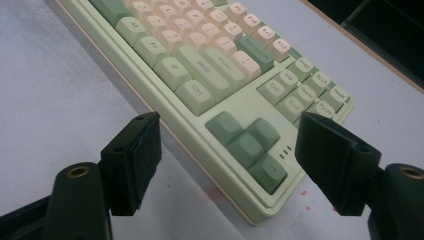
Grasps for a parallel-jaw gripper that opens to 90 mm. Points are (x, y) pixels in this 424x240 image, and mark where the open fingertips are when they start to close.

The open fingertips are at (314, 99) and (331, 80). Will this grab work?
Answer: Yes

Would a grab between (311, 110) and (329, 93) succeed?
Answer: No

